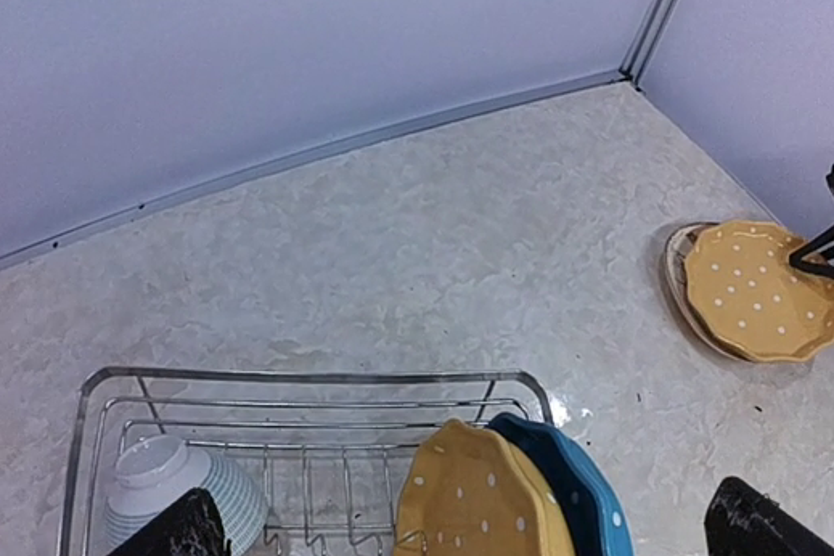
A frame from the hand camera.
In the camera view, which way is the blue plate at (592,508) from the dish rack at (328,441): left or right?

Right

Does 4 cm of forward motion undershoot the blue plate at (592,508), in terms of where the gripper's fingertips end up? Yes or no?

Yes

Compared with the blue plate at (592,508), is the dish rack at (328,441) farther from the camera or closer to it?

Farther

